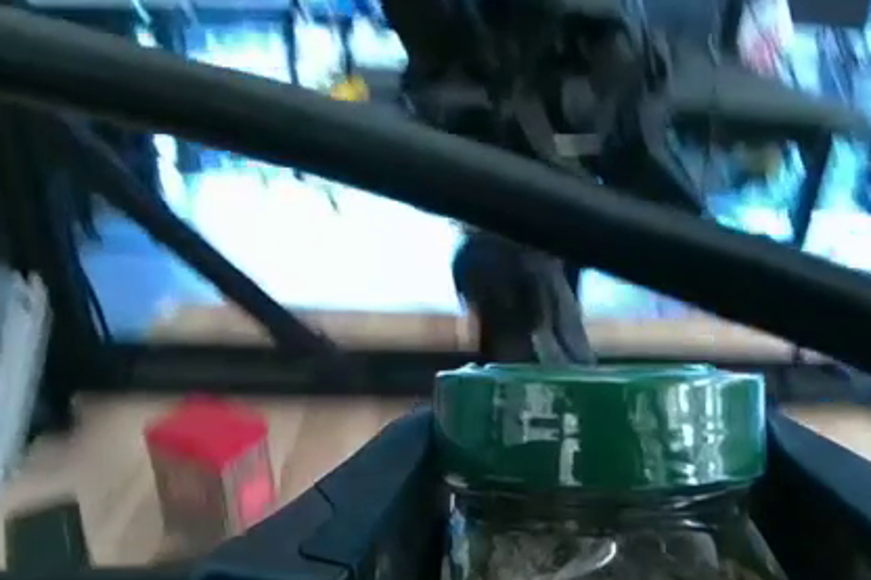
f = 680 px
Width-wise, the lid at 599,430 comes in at 1.3 centimeters.
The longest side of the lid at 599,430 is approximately 3.8 centimeters.
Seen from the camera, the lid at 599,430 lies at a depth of 7.2 centimeters.
